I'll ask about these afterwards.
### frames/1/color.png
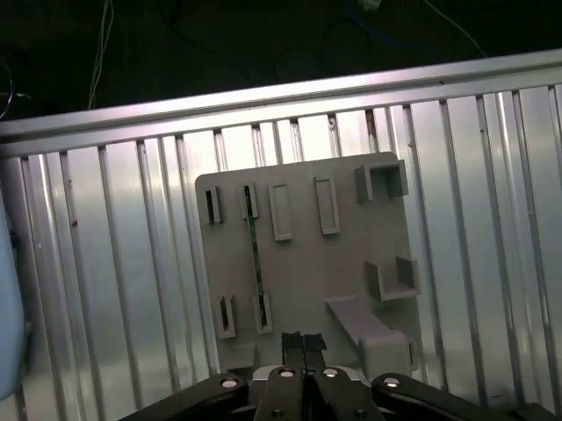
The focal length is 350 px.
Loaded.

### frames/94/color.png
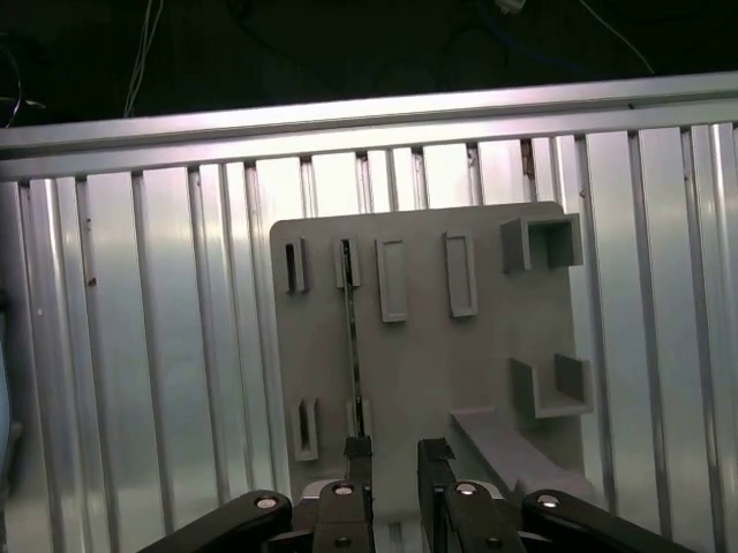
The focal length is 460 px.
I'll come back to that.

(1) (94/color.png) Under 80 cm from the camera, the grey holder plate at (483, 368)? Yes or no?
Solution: yes
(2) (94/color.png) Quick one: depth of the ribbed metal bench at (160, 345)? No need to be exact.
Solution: 32 cm
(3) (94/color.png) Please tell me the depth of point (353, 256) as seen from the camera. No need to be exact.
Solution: 29 cm
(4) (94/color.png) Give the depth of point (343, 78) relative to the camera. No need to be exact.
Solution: 118 cm
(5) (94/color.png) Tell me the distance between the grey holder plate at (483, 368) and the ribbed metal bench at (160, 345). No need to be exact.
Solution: 23 cm
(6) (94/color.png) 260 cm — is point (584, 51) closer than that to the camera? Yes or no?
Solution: yes
